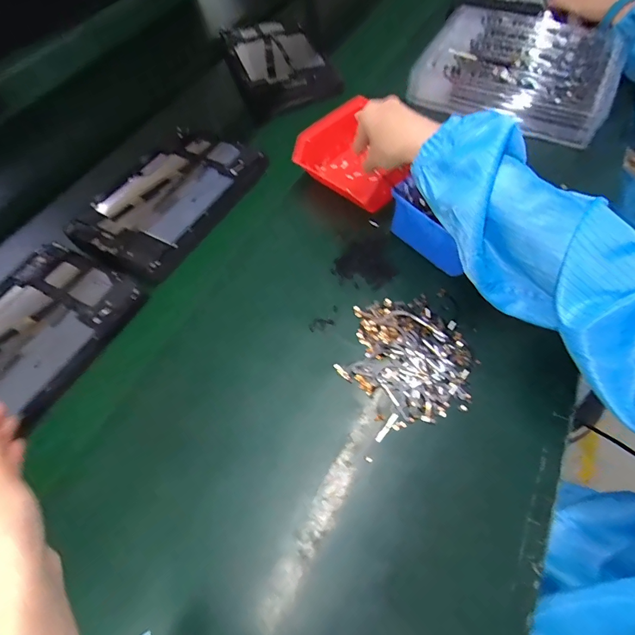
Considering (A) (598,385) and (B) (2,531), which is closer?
(B) (2,531)

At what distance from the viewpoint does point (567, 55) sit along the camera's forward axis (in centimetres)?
60.4

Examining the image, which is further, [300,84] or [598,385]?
[300,84]

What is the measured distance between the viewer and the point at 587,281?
292 mm

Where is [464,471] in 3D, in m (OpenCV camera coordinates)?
(0.129, 0.135, 0.340)

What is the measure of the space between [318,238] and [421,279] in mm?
134

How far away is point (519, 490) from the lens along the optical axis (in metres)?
0.329

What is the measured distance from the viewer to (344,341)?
1.330 ft

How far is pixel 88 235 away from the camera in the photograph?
47.9 centimetres

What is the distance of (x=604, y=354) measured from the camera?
11.55 inches

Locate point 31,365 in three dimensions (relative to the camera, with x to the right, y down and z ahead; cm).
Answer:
(-28.9, 4.8, 39.3)

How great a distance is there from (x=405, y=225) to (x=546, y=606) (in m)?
0.371

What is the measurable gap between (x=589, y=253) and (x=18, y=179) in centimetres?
95.3

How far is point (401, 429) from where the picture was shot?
0.360m

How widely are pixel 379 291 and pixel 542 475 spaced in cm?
23.1

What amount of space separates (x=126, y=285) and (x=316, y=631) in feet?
1.245

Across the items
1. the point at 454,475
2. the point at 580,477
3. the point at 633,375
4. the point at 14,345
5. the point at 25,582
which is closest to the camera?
the point at 25,582

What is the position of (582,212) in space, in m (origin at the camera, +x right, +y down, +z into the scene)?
(0.203, -0.080, 0.297)

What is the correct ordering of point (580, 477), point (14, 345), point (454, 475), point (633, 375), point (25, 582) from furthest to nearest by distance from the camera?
point (580, 477), point (14, 345), point (454, 475), point (633, 375), point (25, 582)

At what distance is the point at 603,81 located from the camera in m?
0.571

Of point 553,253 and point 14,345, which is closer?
point 553,253

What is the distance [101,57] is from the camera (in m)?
0.746

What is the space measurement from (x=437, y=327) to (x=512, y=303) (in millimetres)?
75
